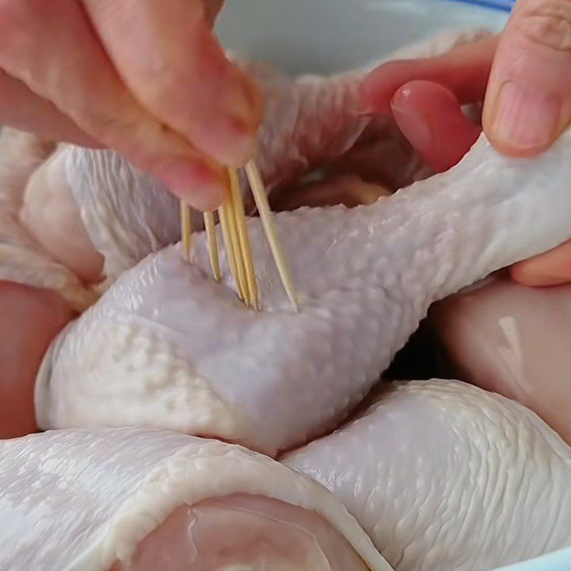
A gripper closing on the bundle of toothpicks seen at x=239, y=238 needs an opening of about 0.9 inches.
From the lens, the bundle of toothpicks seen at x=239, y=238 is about 11.8 inches away.
